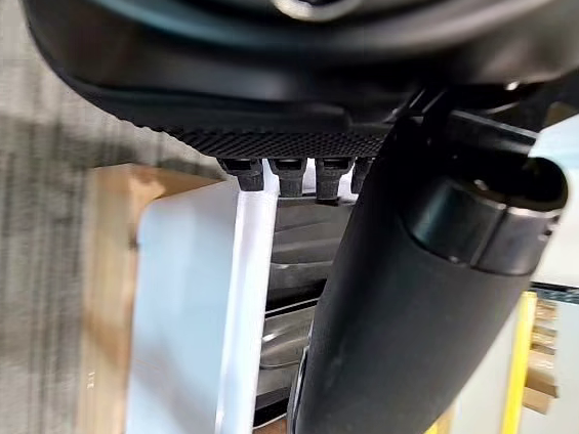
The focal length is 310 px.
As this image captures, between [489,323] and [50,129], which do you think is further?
[50,129]

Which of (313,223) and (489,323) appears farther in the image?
(313,223)

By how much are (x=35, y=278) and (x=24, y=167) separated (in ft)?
0.617

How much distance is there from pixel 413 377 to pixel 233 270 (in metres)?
0.252

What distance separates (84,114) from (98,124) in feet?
0.088

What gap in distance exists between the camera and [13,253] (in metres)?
0.536

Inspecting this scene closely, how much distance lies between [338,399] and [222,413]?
0.279 metres

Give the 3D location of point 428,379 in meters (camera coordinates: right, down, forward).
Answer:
(0.032, 0.037, 0.068)

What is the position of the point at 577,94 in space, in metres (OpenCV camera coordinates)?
(0.048, -0.020, 0.048)

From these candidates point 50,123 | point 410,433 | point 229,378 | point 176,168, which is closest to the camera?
point 410,433

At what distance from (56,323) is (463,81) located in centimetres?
72.3

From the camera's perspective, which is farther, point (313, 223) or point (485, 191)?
point (313, 223)

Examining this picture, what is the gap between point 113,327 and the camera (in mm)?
541

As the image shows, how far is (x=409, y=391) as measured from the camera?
0.070 meters

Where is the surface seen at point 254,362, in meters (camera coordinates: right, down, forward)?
(-0.033, 0.140, 0.300)

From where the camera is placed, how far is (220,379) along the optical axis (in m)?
0.307

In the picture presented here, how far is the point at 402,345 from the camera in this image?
66mm

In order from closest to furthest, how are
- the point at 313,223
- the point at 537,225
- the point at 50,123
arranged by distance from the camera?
the point at 537,225, the point at 313,223, the point at 50,123

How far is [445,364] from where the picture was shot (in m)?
0.066

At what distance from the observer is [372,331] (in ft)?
0.222

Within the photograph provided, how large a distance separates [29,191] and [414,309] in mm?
672

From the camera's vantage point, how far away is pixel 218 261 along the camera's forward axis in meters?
0.330

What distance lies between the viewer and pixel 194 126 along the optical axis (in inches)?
2.86
